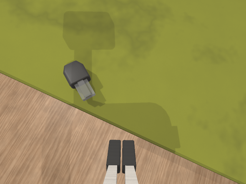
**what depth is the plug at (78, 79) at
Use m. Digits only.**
0.110

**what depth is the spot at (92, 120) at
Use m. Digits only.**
0.874

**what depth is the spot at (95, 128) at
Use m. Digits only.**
0.863

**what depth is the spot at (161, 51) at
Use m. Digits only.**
0.141

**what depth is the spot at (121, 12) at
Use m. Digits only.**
0.148

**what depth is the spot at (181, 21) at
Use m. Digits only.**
0.154

